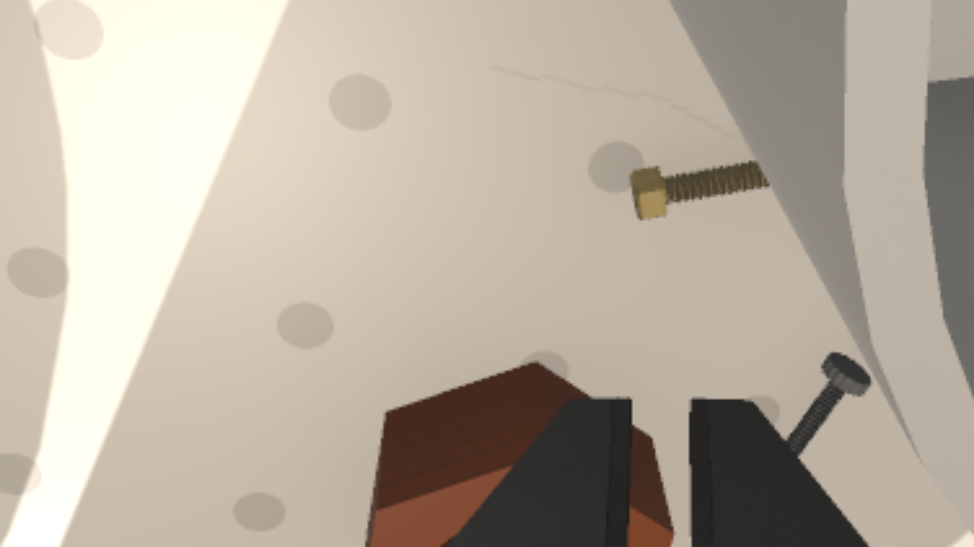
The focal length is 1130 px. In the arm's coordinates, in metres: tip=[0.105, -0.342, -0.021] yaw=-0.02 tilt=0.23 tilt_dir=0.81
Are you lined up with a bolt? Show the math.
Bolt: at (690, 185)
Spot straight below the gripper: (606, 199)
Offset right in the picture ≈ 0.010 m
Offset up in the picture ≈ 0.003 m
Picture right, in the arm's axes = (cos(yaw), sin(yaw)) = (cos(-0.02), sin(-0.02)) = (1.000, -0.020)
Picture up, in the arm's axes = (-sin(yaw), cos(yaw)) = (0.020, 1.000)
Move = offset right × picture right + offset up × picture up = 0.010 × (1.000, -0.020) + 0.003 × (0.020, 1.000) = (0.010, 0.003) m
Target = tip + move = (0.105, -0.342) + (0.010, 0.003) = (0.115, -0.339) m
Distance to move = √(0.010² + 0.003²) = 0.010 m
Lined up (within 0.02 m)? 0.010 < 0.02, so yes
